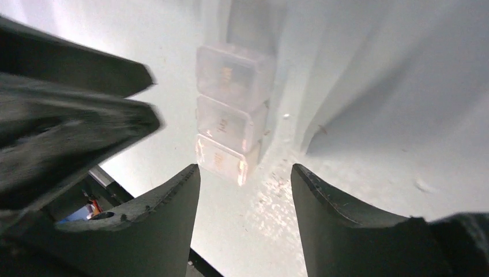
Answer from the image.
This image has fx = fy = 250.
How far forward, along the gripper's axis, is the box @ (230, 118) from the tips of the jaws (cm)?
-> 1.9 centimeters.
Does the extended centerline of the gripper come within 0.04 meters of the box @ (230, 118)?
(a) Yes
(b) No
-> (a)
